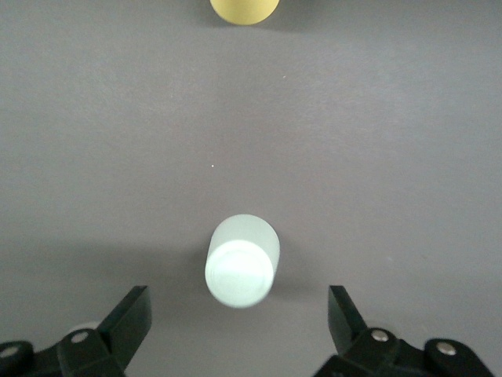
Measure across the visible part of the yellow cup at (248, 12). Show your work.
True span ≈ 5.8 cm
Endpoints: (216, 12), (271, 12)
Apparent span = 271 - 216 = 55 px
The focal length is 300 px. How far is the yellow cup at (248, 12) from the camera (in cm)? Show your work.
Distance = focal length × true span / apparent span = 300 × 5.8 / 55 = 31.6 cm
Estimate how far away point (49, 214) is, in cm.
33.9
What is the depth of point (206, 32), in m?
0.324
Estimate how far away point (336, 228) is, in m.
0.333
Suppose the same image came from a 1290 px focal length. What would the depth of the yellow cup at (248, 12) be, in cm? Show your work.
Distance = focal length × true span / apparent span = 1290 × 5.8 / 55 = 136.0 cm
